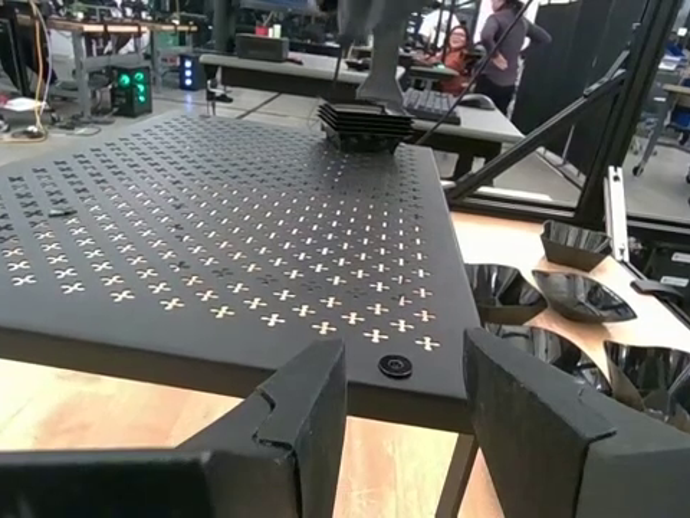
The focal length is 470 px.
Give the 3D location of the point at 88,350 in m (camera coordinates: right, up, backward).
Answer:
(-0.078, -0.028, -0.142)

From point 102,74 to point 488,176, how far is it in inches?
199.50

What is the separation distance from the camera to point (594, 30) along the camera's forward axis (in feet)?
10.79

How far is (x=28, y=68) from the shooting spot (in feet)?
13.19

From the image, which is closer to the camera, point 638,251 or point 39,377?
point 39,377

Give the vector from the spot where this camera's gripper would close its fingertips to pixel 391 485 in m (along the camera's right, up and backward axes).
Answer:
(0.016, -0.121, -0.179)

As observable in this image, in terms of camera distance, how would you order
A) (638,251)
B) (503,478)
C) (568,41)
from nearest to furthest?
(503,478), (638,251), (568,41)

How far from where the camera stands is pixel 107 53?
4.66 m

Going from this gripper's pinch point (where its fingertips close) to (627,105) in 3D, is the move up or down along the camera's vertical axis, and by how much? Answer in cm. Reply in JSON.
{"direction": "up", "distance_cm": 24.8}

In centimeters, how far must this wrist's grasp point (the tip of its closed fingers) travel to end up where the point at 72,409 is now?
30.4

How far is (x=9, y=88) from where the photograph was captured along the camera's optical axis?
13.047ft

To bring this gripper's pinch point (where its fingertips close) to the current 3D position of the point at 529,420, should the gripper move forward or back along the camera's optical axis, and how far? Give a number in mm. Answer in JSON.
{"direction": "back", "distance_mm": 38}

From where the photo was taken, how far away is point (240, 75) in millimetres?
1192

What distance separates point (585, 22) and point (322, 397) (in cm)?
409.5

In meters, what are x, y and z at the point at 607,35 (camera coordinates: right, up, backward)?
(1.845, 1.572, -3.210)

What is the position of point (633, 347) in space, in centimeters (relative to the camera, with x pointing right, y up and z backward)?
(23.6, -7.2, -37.0)

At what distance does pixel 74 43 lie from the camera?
424.8 cm

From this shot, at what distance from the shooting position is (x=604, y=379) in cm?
36.4

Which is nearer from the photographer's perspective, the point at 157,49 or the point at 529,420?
the point at 529,420

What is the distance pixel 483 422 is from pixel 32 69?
5.16 metres

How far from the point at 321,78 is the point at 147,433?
102.8cm

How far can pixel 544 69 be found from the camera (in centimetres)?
366.9

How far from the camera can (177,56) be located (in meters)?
5.36

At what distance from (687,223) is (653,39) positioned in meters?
0.34

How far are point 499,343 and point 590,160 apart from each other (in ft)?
2.47

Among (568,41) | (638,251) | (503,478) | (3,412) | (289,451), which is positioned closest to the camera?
(289,451)

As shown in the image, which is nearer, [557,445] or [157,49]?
[557,445]
